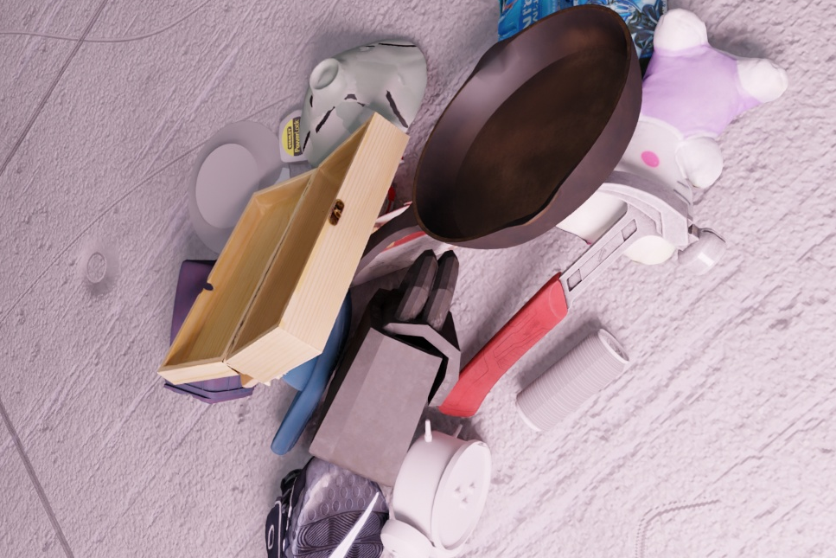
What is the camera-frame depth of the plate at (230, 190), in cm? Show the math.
Opposite edges: (275, 133), (191, 224)
True size across the line of sight ≈ 15.6 cm
Apparent size = √((275 - 191)² + (224 - 133)²) = 124 px
Focal length ≈ 790 px
Distance = focal length × true size / apparent size = 790 × 15.6 / 124 = 99.4 cm
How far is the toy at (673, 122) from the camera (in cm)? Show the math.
Opposite edges: (699, 18), (589, 243)
True size across the line of sight ≈ 21.6 cm
Apparent size = √((699 - 589)² + (243 - 18)²) = 250 px
Distance = focal length × true size / apparent size = 790 × 21.6 / 250 = 68.3 cm
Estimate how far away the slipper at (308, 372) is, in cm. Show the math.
Opposite edges: (346, 295), (272, 452)
True size across the line of sight ≈ 18.9 cm
Apparent size = √((346 - 272)² + (452 - 295)²) = 174 px
Distance = focal length × true size / apparent size = 790 × 18.9 / 174 = 85.8 cm
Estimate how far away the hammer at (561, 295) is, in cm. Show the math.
Opposite edges: (659, 183), (448, 415)
True size across the line of sight ≈ 27.9 cm
Apparent size = √((659 - 448)² + (415 - 183)²) = 314 px
Distance = focal length × true size / apparent size = 790 × 27.9 / 314 = 70.2 cm
